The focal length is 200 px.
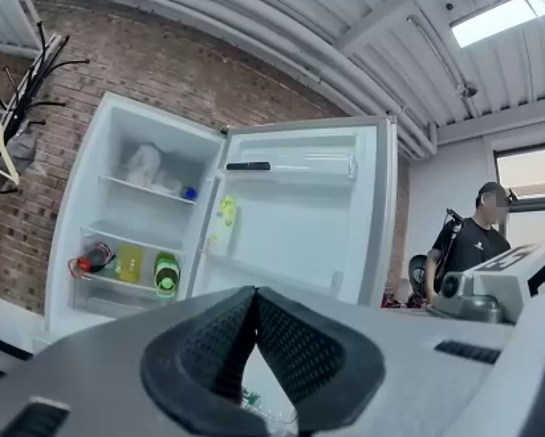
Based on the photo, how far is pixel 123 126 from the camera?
2.033ft

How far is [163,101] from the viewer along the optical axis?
1.043 meters

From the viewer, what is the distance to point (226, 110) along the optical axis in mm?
1263

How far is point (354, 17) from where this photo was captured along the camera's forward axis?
43.76 inches

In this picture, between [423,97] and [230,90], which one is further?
[423,97]

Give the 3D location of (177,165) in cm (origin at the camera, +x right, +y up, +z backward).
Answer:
(-49.4, 26.9, -94.5)

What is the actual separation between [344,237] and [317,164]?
0.566 ft

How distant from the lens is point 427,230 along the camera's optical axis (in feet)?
7.984

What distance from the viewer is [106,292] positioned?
0.651 m

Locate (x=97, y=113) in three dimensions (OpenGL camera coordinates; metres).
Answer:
(-0.569, 0.328, -0.460)

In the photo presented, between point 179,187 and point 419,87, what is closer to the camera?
point 179,187

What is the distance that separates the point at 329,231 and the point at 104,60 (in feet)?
5.345

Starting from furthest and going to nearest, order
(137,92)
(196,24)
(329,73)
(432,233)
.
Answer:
(432,233), (329,73), (196,24), (137,92)

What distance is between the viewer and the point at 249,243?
0.513m

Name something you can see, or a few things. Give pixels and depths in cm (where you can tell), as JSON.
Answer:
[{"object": "lowest shelf", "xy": [126, 283], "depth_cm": 65.8}, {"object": "fridge", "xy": [131, 213], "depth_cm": 88.4}, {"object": "top shelf", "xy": [143, 185]}]

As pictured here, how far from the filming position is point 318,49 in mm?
1180

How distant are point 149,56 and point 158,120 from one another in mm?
956

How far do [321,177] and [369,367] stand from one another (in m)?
0.421
